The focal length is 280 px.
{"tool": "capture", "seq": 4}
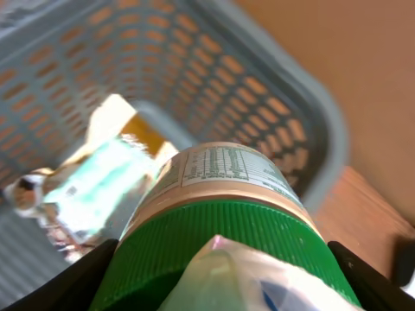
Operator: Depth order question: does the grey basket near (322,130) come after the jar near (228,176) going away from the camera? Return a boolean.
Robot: true
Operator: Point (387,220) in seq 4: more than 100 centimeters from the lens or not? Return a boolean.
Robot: false
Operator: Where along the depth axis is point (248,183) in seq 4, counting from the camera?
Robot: 8.3 centimeters
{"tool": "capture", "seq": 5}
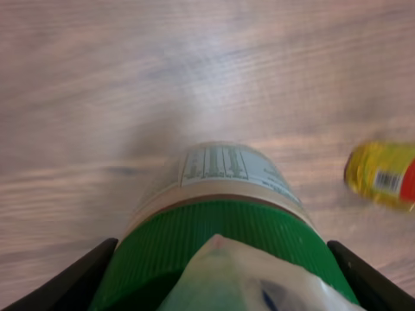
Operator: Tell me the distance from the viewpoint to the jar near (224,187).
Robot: 7.8 centimeters
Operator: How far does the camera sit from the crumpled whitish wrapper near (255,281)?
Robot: 5.2 centimeters
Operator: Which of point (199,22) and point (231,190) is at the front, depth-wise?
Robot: point (231,190)
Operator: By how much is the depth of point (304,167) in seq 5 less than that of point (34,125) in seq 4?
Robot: 5.9 centimeters
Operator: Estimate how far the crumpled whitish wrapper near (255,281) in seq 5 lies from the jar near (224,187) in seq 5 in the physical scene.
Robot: 3.1 centimeters
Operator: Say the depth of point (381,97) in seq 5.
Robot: 29.4 centimeters
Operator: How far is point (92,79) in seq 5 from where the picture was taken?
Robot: 26.3 centimeters
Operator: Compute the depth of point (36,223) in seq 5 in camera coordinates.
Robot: 27.2 centimeters
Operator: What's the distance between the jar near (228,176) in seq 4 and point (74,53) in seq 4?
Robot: 29.8 centimeters
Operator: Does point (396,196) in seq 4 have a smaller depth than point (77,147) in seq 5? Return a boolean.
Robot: false
